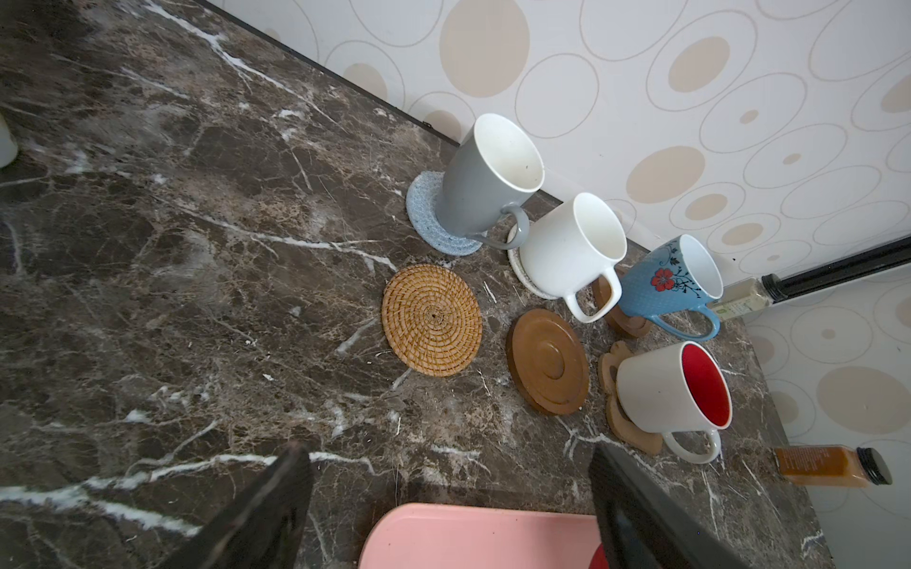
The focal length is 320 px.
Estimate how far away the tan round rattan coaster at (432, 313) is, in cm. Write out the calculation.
Physical span ~ 10.5 cm
Edge pixels: (418, 265), (445, 376)
Span in pixels = sqrt((445 - 418)**2 + (376 - 265)**2) = 114 px
Distance = focal length * physical span / span in pixels = 320 * 10.5 / 114 = 29.5 cm
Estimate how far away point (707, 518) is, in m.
0.388
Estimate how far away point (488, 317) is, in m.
0.347
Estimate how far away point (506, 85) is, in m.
0.409
